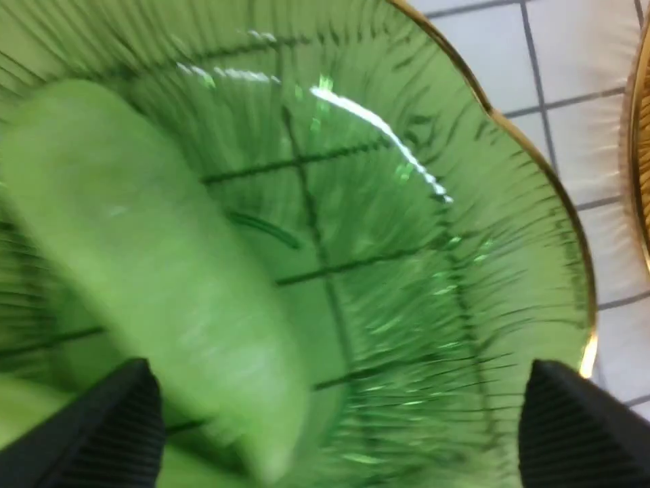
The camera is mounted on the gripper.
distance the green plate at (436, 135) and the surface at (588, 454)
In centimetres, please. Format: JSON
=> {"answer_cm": 12.8}
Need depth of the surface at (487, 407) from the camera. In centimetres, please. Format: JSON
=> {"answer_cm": 22.2}
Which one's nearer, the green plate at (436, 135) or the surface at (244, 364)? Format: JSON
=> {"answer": "surface at (244, 364)"}
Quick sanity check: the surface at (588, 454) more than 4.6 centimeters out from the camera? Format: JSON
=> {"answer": true}
